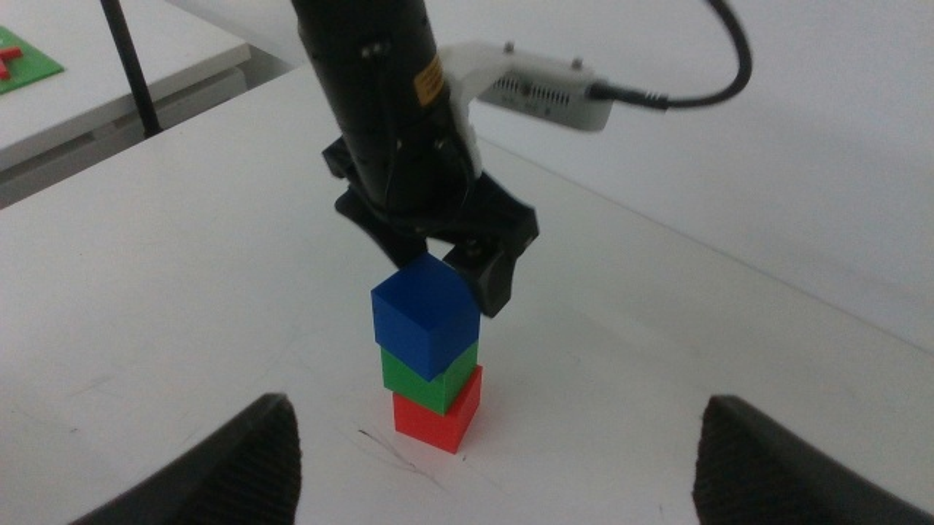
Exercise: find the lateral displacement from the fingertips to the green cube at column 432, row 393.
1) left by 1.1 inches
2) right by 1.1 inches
1
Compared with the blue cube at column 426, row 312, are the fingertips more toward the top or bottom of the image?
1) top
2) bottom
2
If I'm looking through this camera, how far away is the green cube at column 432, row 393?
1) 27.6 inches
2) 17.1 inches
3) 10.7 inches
2
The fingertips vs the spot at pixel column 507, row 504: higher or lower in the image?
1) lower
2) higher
2
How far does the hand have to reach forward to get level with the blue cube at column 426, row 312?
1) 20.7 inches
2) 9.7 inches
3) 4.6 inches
2
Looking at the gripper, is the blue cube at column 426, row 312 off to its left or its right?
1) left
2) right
1
